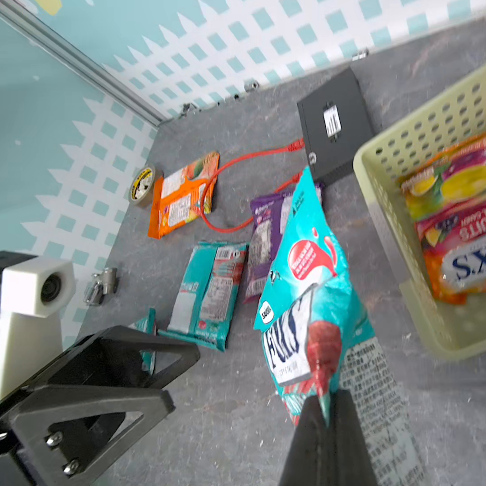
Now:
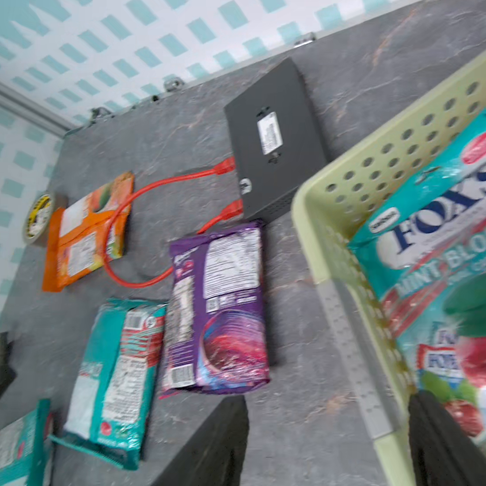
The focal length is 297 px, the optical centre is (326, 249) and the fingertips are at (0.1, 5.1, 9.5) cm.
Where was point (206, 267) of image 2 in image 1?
[282, 213]
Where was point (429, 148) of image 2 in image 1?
[447, 128]
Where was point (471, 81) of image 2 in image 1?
[475, 82]
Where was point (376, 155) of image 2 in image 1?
[410, 130]
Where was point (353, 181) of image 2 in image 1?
[394, 148]
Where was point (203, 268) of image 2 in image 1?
[279, 214]
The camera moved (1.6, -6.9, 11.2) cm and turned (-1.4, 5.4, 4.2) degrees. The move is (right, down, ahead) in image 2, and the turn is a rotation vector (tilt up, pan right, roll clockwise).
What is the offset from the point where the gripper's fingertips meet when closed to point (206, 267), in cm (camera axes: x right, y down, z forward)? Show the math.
Same point in image 1: (282, 213)
Lens distortion: small, but non-square pixels can throw off triangulation
Depth ≈ 30.4 cm
Right of the camera ≈ -12.2 cm
Down from the camera ≈ 1.7 cm
From the fingertips = (right, down, depth) − fingertips = (-12.2, 1.7, 30.4) − (0.1, 5.1, 9.5) = (-12.3, -3.4, 20.9) cm
Would closing now pinch that exact spot? no
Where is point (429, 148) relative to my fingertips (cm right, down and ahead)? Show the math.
Same point in image 1: (447, 128)
Lens distortion: small, but non-square pixels can throw off triangulation
Depth ≈ 21.2 cm
Right of the camera ≈ 7.4 cm
Down from the camera ≈ -6.7 cm
From the fingertips = (right, down, depth) − fingertips = (7.4, -6.7, 21.2) − (0.1, 5.1, 9.5) = (7.3, -11.8, 11.7) cm
Would closing now pinch that exact spot? no
